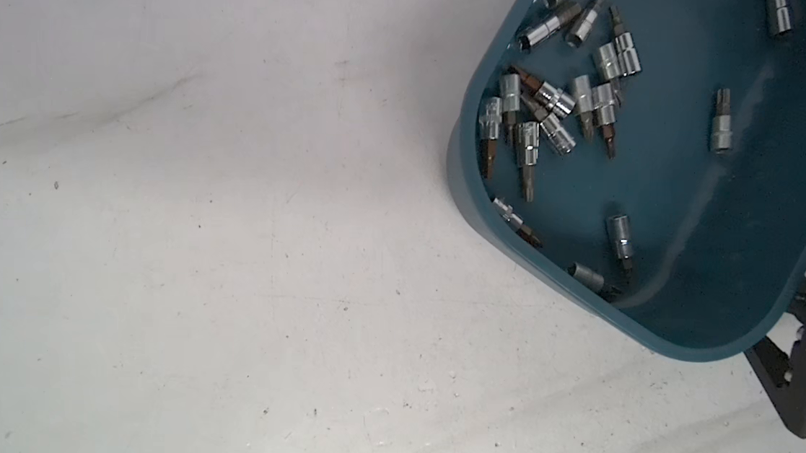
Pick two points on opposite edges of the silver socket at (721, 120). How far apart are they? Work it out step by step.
Actual size ≈ 3.5 cm
Edges: (721, 89), (721, 153)
Apparent size = 153 - 89 = 64 px
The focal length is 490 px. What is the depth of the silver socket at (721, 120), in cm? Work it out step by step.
Distance = focal length · actual size / apparent size = 490 · 3.5 / 64 = 26.8 cm
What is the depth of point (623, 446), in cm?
26.7
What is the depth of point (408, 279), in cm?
24.9
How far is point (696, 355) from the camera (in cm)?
20.4
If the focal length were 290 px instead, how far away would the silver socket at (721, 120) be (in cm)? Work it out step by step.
Distance = focal length · actual size / apparent size = 290 · 3.5 / 64 = 15.9 cm
